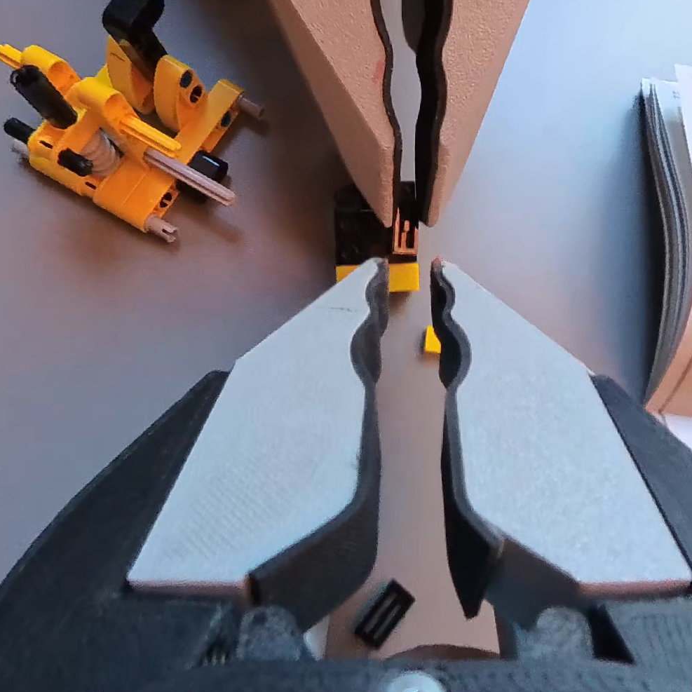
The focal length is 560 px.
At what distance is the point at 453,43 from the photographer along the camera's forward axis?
12.7cm

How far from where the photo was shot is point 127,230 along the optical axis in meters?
0.179

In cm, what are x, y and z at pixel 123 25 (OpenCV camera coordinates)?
(-5.5, -8.2, 14.7)

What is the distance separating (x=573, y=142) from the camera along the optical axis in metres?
0.181

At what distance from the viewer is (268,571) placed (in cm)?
6.8

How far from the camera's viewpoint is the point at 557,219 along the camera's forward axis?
176 mm

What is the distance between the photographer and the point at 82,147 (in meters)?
0.157

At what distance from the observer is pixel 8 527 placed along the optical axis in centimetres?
16.4

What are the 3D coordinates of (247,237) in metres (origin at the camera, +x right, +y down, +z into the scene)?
(-0.028, -0.034, 0.178)

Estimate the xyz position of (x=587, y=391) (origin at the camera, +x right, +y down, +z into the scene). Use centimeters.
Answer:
(4.0, 0.7, 8.9)

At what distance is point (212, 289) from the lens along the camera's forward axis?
17.5 centimetres

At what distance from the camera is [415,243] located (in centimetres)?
16.0
